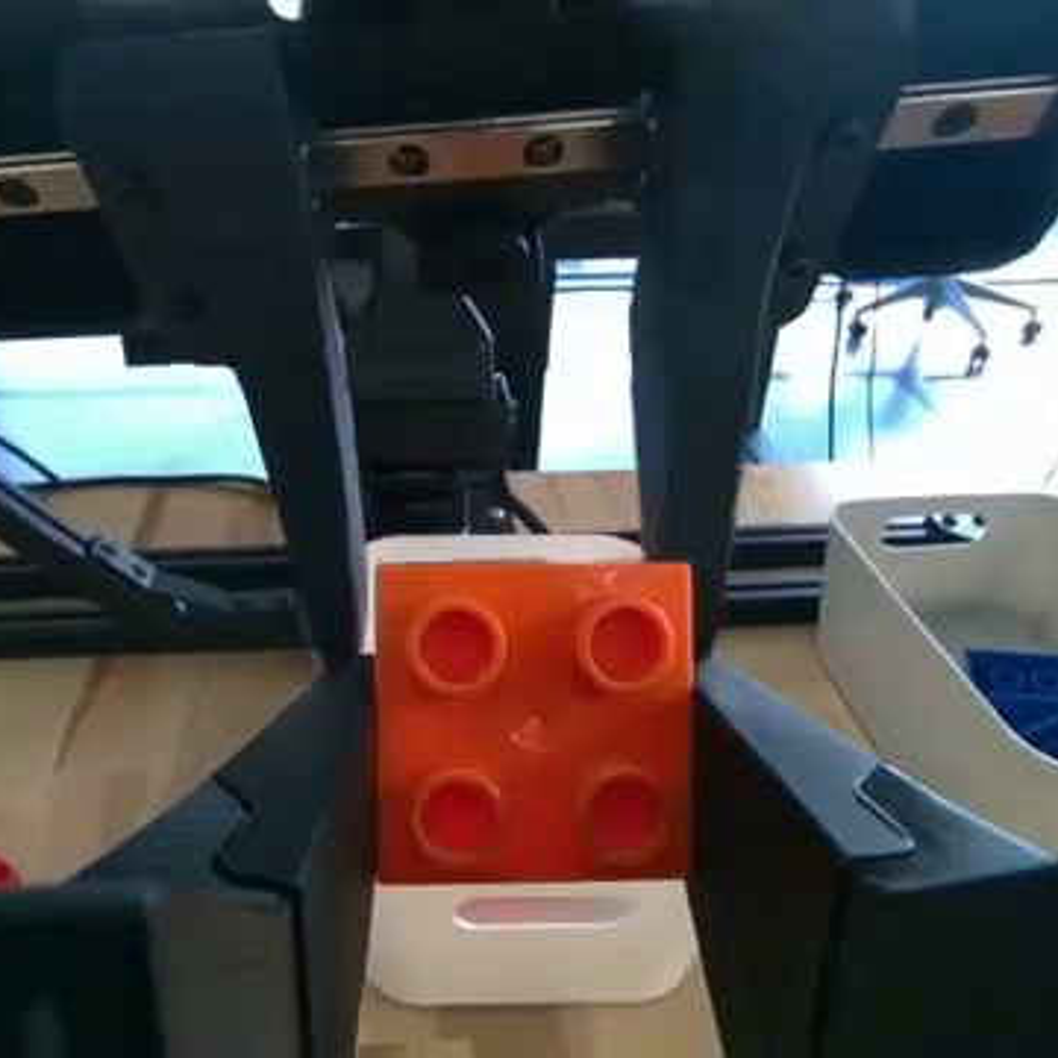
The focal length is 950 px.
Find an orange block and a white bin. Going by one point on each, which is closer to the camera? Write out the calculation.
Orange block: at (533, 650), depth ≈ 9.2 cm
White bin: at (480, 944), depth ≈ 31.5 cm
Comparison: 9.2 < 31.5
Closer: orange block
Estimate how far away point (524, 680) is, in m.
0.092
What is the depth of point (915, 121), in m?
0.128
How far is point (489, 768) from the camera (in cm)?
9.2
